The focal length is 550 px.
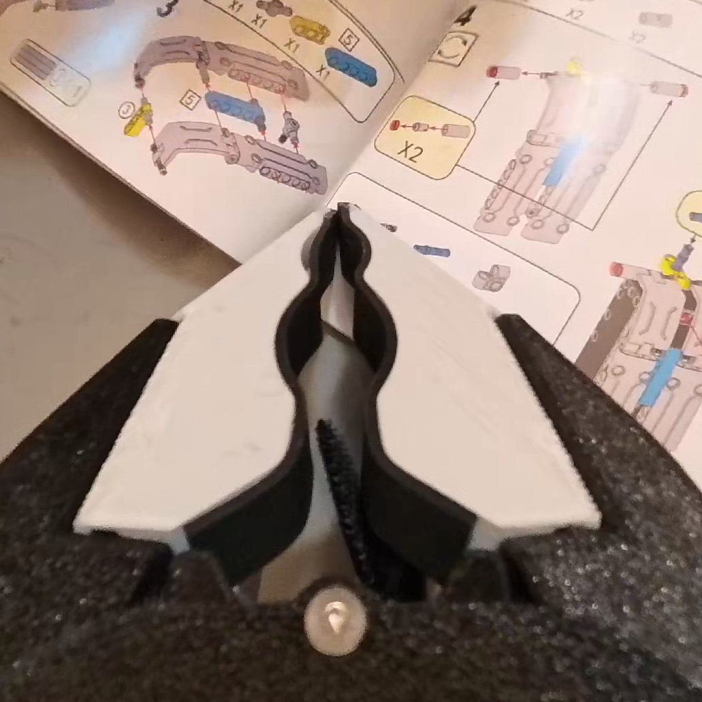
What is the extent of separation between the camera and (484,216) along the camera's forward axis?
0.147 meters

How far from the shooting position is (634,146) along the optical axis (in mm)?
141

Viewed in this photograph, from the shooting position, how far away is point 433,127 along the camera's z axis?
0.151 metres

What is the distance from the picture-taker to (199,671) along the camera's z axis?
0.053 m

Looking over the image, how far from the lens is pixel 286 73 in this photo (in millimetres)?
149

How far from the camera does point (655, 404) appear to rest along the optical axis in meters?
0.135

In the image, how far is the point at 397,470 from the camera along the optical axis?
0.240ft

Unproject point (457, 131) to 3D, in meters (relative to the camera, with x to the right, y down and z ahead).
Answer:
(0.031, -0.064, 0.150)

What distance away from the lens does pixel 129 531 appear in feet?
0.220

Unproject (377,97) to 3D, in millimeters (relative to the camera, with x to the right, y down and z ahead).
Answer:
(8, -76, 151)

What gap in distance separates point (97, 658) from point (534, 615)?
0.040m
